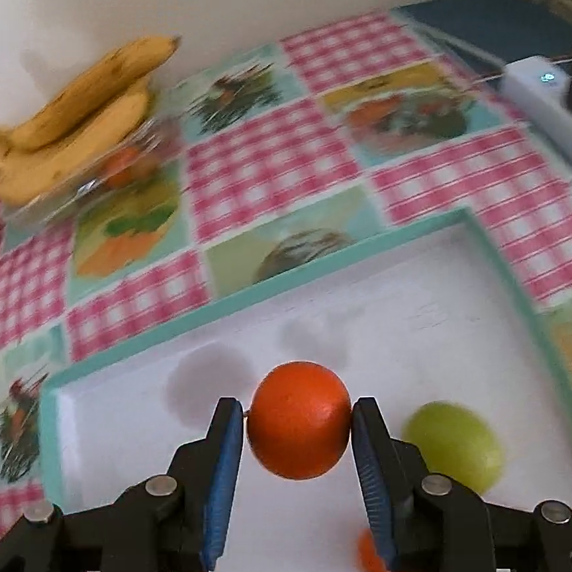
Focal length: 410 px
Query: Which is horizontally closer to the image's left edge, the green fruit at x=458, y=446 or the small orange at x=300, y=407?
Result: The small orange.
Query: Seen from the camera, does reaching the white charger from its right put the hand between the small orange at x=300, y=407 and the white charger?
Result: No.
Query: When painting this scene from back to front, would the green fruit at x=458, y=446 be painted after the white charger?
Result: Yes.
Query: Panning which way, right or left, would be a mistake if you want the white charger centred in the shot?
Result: Left.
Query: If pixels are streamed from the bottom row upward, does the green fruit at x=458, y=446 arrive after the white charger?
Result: No.
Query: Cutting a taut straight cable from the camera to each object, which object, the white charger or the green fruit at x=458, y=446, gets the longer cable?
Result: The white charger.
